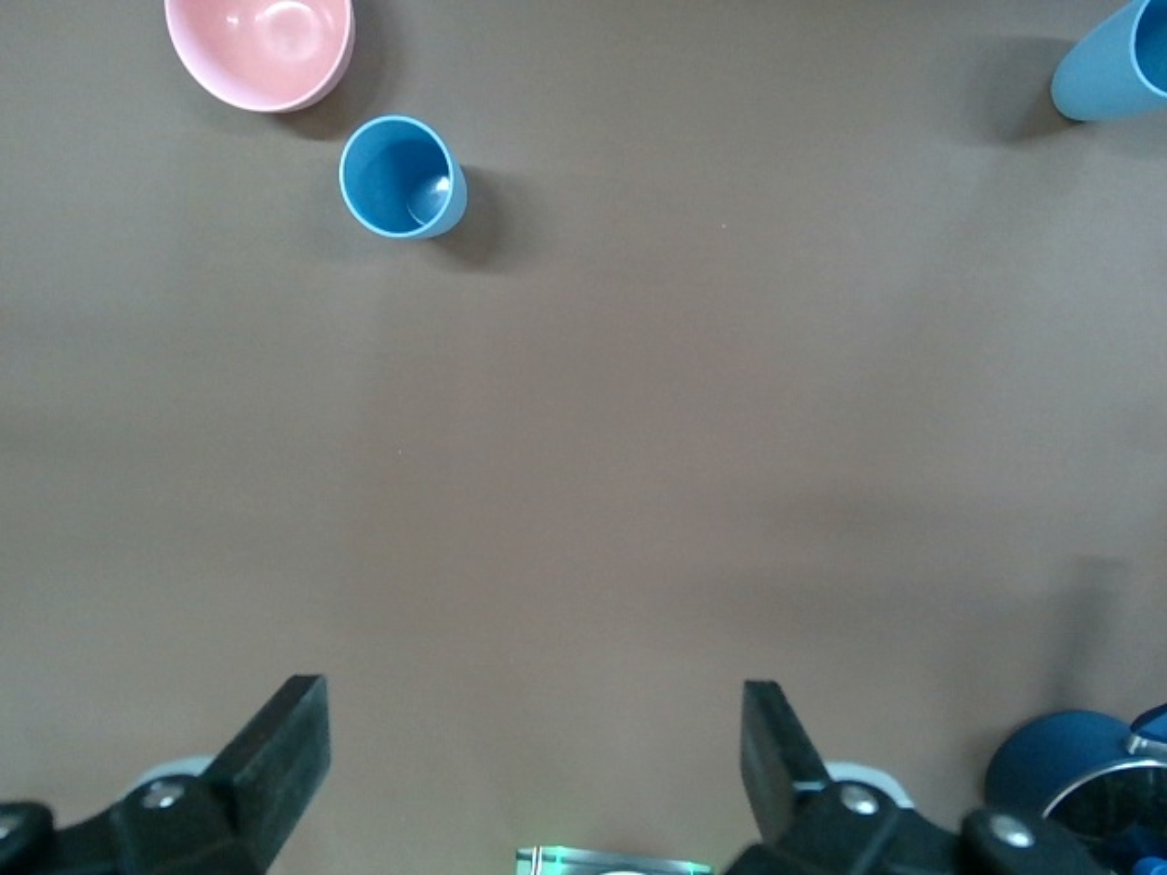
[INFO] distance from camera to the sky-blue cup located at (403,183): 22.3in
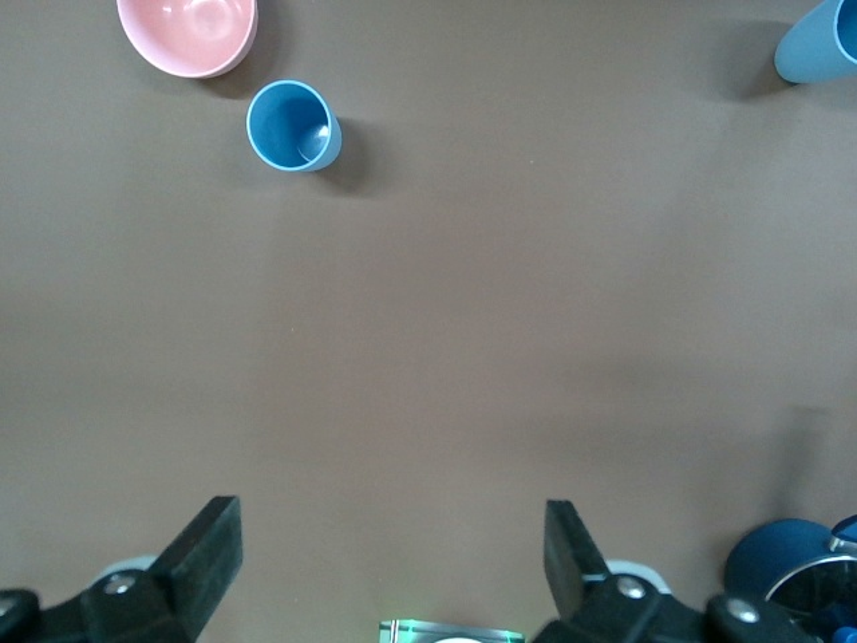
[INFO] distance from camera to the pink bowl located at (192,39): 21.5in
